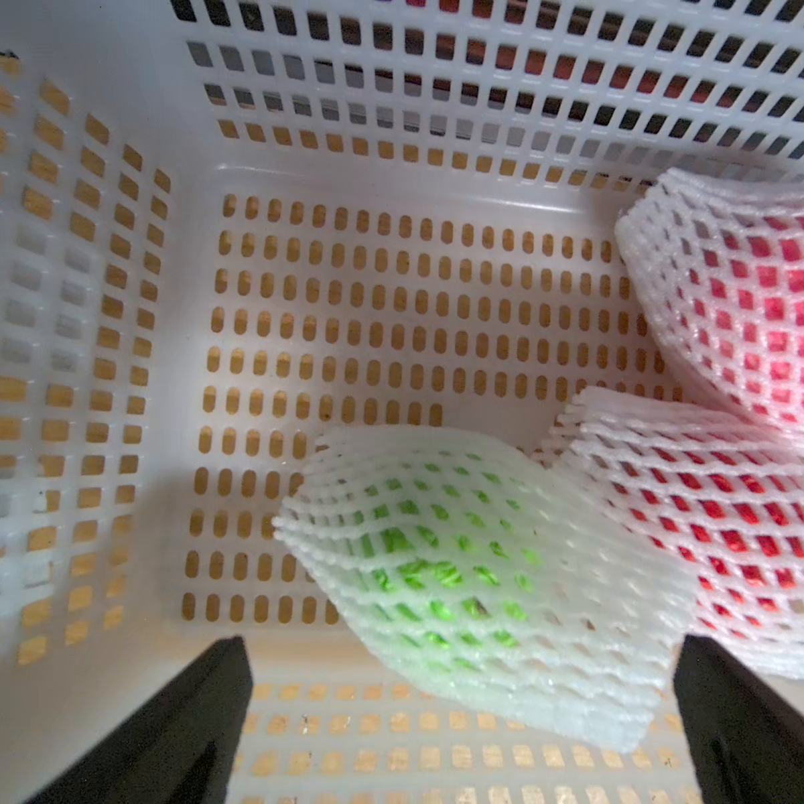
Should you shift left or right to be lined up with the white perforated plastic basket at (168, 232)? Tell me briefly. Easy: left.
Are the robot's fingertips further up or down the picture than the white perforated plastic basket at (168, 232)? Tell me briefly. The robot's fingertips are further down in the picture.
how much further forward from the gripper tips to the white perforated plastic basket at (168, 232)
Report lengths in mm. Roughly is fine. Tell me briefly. 130 millimeters or so.
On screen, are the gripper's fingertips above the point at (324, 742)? Yes.
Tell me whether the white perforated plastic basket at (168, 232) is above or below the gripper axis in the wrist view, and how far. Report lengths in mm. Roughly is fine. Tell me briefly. Around 65 millimeters up, I think.
